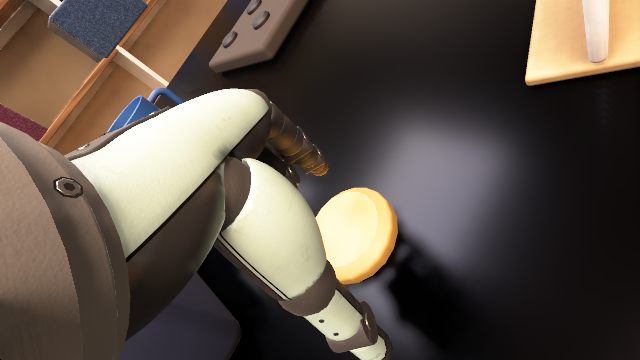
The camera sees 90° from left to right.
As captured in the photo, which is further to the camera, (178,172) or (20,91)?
(20,91)

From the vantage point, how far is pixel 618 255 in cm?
13.8

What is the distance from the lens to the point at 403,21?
0.33m

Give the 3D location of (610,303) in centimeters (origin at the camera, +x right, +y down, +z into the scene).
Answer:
(11.8, 5.0, 13.2)

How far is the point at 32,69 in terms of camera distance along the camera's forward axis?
1874 millimetres

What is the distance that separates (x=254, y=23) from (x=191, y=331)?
1.550 ft

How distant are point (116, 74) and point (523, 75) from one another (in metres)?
2.52

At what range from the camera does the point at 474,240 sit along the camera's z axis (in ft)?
0.58

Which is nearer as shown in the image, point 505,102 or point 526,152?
point 526,152

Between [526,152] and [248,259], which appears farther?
[526,152]

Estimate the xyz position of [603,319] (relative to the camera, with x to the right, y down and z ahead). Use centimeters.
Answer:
(11.5, 5.6, 13.1)

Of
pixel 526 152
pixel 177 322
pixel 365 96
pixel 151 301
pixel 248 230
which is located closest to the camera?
pixel 151 301

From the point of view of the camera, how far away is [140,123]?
0.285 feet

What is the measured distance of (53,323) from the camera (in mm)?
39

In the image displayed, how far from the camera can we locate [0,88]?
5.899 feet

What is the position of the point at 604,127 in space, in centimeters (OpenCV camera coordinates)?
(14.6, -2.7, 16.5)

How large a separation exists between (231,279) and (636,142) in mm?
289

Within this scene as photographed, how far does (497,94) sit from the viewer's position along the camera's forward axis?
0.21m

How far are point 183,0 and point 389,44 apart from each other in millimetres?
2583

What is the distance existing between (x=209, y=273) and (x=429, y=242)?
0.22m

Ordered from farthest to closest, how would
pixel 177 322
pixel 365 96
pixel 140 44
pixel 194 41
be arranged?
1. pixel 194 41
2. pixel 140 44
3. pixel 365 96
4. pixel 177 322

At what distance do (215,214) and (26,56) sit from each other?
253.0cm

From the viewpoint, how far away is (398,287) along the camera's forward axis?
0.19 metres
